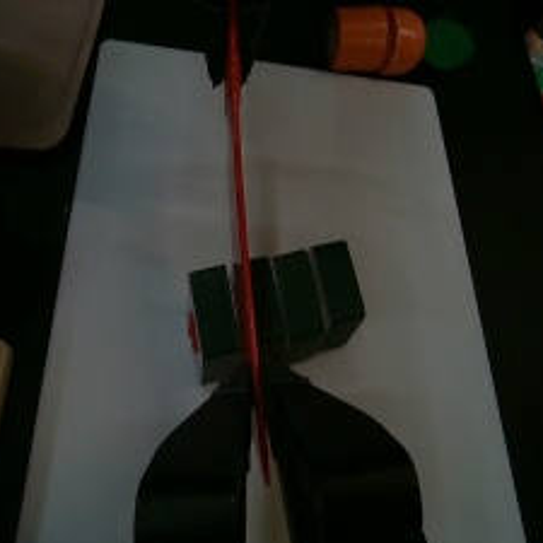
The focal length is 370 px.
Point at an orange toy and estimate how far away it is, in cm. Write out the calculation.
Position in the image: (380, 34)
Opposite edges: (333, 37), (425, 44)
Size in the image = √((425 - 333)² + (44 - 37)²) = 92 px
Real size ≈ 6.4 cm
Distance from the camera = focal length × real size / size in the image = 370 × 6.4 / 92 = 25.7 cm
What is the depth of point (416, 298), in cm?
21.2
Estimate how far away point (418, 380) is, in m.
0.195
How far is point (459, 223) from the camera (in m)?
0.234
